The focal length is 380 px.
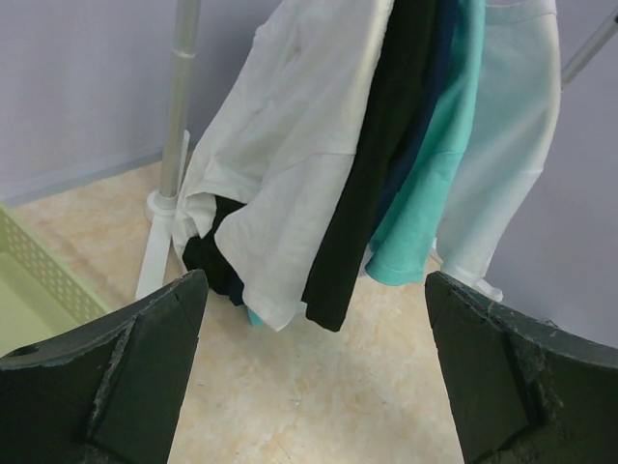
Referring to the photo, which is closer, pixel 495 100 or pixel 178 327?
pixel 178 327

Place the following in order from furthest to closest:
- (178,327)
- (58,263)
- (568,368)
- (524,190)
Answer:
(58,263)
(524,190)
(178,327)
(568,368)

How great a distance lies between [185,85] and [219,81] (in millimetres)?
290

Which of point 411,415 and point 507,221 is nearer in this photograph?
point 507,221

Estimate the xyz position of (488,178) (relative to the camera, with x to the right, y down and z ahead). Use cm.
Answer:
(16.4, -5.1, 35.4)

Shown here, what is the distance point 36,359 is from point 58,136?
563mm

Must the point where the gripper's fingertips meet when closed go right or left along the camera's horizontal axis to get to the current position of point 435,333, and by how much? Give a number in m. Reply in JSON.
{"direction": "right", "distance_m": 0.044}

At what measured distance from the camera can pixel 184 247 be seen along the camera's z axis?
498 mm

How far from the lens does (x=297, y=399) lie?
1.540ft

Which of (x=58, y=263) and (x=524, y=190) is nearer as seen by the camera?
(x=524, y=190)

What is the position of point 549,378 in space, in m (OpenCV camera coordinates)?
(0.045, 0.027, 0.070)

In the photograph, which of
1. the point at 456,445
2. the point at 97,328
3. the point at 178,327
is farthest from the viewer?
the point at 456,445

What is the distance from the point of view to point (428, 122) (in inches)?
10.93

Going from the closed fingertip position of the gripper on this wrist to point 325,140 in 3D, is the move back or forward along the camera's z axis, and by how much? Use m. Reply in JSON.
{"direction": "forward", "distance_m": 0.152}

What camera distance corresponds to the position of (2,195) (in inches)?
19.50

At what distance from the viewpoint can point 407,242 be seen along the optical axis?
32.2cm

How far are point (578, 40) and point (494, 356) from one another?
2.073ft

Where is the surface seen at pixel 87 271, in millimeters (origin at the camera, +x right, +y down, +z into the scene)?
(-286, 48, 472)

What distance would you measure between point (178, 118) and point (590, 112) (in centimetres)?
59.4

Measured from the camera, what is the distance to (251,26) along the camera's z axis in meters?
0.65

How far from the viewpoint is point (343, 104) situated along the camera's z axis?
11.22 inches

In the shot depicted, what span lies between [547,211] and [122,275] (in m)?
0.69

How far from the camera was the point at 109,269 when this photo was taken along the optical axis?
485 millimetres

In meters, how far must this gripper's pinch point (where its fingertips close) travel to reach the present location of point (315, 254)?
0.19

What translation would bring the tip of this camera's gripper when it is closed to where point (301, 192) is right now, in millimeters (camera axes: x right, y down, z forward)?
(-12, -54, 180)

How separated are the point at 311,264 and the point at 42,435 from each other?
28.9 cm

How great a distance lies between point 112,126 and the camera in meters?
0.57
